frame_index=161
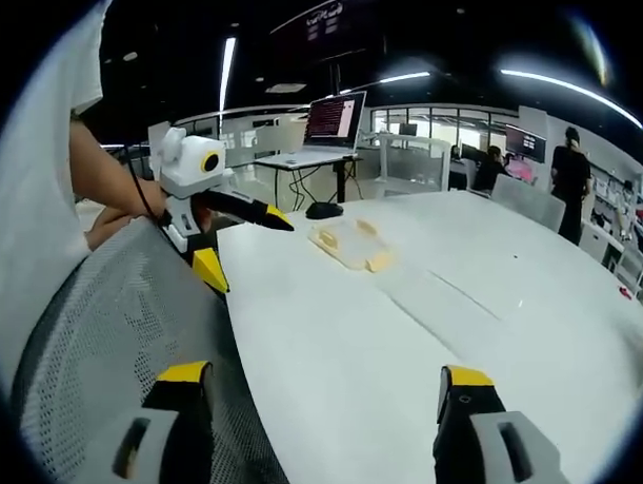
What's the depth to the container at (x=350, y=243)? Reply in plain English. The container at (x=350, y=243) sits about 44.0cm away.
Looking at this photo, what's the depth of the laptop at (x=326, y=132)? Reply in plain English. Close to 80.1cm.
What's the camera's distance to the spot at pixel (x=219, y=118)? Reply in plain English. Close to 426.2cm.
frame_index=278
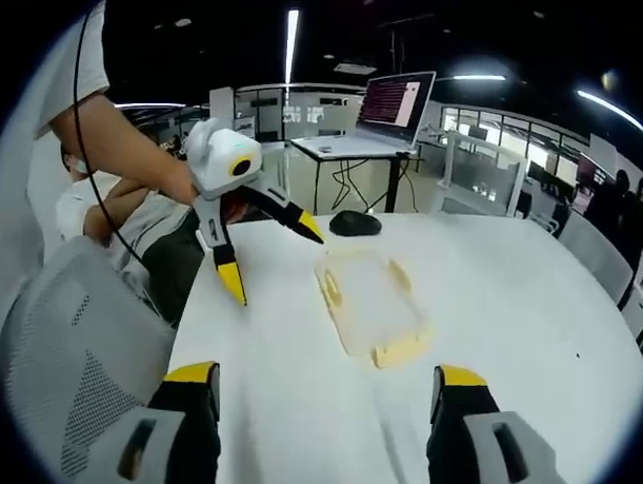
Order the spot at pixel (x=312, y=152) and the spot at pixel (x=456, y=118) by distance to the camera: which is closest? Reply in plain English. The spot at pixel (x=312, y=152) sits closer.
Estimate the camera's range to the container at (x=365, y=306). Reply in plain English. Estimated at 26.6cm.
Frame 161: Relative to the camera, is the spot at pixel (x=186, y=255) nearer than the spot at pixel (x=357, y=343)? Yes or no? Yes.
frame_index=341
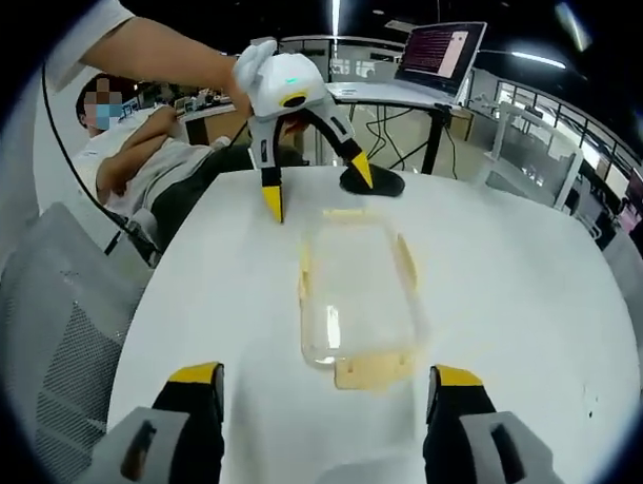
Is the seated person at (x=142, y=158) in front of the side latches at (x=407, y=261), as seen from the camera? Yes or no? No.
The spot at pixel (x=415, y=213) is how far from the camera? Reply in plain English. It's roughly 29.6cm from the lens.
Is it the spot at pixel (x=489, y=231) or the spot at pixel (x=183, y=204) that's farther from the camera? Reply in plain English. I'd go with the spot at pixel (x=183, y=204).
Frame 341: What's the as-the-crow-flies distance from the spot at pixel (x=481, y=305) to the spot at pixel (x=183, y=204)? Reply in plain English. They're about 70.8cm apart.
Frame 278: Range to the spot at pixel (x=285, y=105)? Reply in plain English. About 431.5cm.
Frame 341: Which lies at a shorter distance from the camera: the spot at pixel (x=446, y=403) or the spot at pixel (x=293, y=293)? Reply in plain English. The spot at pixel (x=446, y=403), it seems.
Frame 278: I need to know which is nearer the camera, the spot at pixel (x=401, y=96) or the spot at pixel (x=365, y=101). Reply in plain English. the spot at pixel (x=401, y=96)
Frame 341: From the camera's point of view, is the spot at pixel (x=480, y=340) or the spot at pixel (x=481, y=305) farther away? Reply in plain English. That would be the spot at pixel (x=481, y=305).
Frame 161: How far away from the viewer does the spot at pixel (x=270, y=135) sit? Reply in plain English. 459.3cm from the camera.
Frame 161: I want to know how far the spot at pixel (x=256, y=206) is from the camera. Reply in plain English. The depth is 27.9cm.
